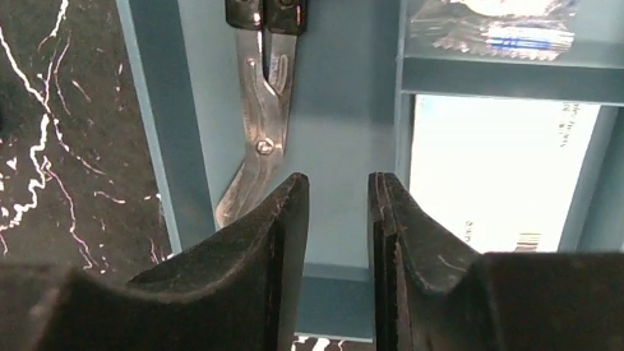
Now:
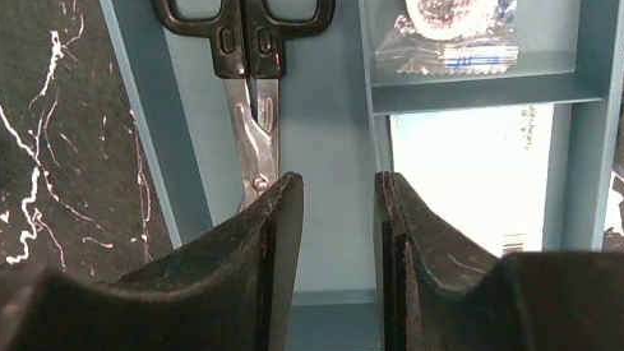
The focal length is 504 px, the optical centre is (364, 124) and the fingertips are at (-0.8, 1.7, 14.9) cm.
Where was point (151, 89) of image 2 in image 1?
[151, 33]
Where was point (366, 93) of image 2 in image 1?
[396, 65]
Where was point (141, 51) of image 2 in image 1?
out of view
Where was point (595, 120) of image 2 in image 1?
out of view
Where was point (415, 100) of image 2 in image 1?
[447, 80]
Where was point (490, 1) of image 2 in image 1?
out of view
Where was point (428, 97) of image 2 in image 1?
[462, 79]
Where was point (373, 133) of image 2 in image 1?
[397, 110]
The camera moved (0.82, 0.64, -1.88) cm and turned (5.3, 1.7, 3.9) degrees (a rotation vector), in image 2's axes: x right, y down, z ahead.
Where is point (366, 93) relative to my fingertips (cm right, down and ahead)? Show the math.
Match in image 1: (396, 65)
Lens distortion: small
Corrected for the turn = (396, 65) rotated by (-5.3, -1.7, -3.9) degrees = (378, 110)
Shift in y = 110 - 93 = 17 px
Pixels from centre = 110 - 124 = -14 px
Depth = (focal length · move down - pixels from centre · move ahead) / shift = (504 · 0.64 - (-14) · (-1.88)) / 17 = (322.56 - 26.32) / 17 = 296.24 / 17 = 17.4 cm
Right of the camera = (x - centre x) · depth / focal length = (366 - 364) · 17.4 / 504 = 0.1 cm
Down from the camera = (y - centre y) · depth / focal length = (93 - 124) · 17.4 / 504 = -1.1 cm
From the fingertips = (right, down, depth) - fingertips = (0.1, -1.1, 17.4) - (-0.8, 1.7, 14.9) = (0.9, -2.8, 2.5) cm
Between the fingers? no
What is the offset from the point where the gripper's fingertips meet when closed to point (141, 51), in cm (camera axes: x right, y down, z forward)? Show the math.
Match in image 1: out of view, so can't triangulate
Depth by eye ≈ 16.6 cm
Right of the camera = (x - centre x) · depth / focal length = (141 - 364) · 16.6 / 504 = -7.3 cm
Down from the camera = (y - centre y) · depth / focal length = (51 - 124) · 16.6 / 504 = -2.4 cm
From the fingertips = (right, down, depth) - fingertips = (-7.3, -2.4, 16.6) - (-0.8, 1.7, 14.9) = (-6.5, -4.1, 1.7) cm
Between the fingers? no
